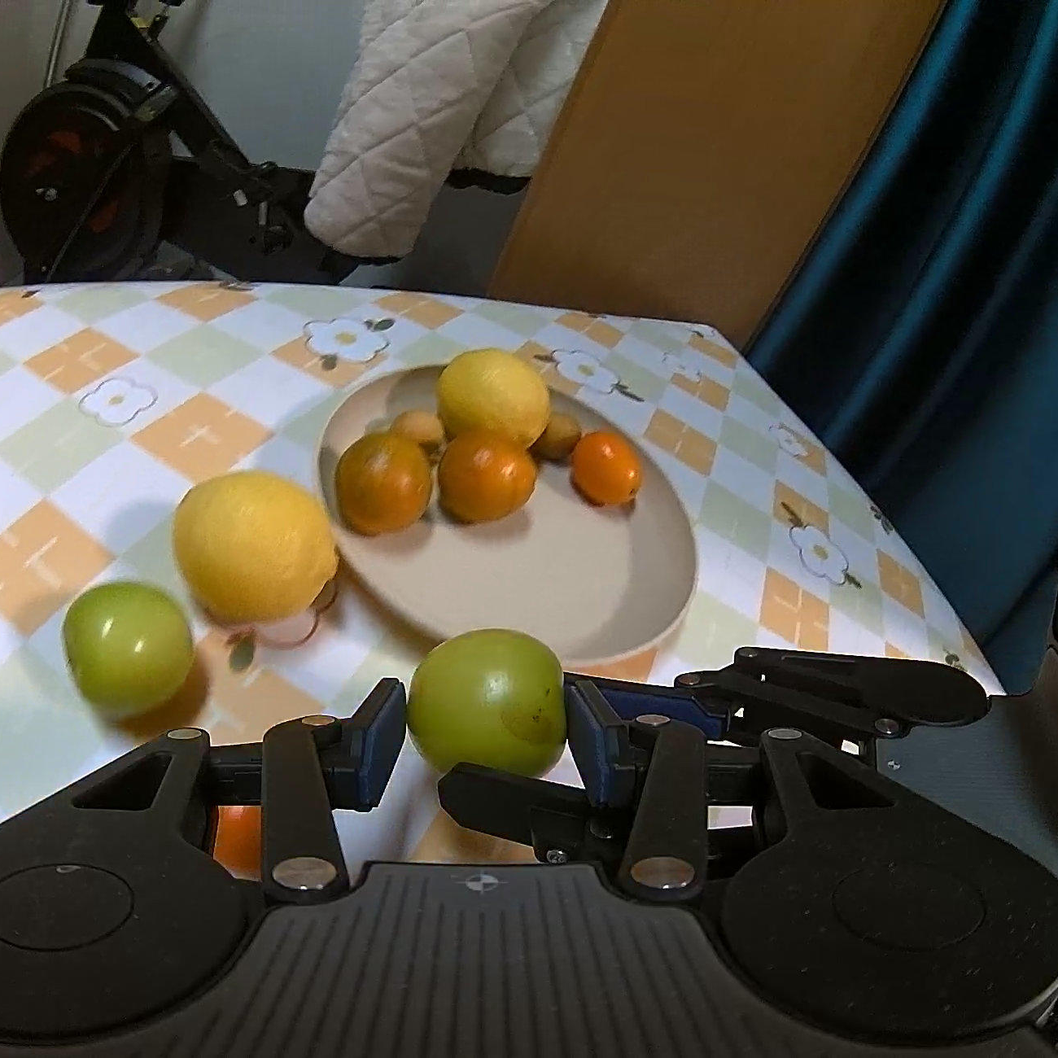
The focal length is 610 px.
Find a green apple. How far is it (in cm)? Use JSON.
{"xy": [487, 701], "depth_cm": 14.4}
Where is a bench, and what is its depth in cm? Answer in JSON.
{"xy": [9, 425], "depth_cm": 24.1}
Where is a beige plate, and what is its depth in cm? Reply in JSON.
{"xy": [668, 570], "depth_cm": 30.0}
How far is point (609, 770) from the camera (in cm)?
10.6
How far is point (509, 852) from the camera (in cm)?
20.1
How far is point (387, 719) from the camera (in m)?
0.129
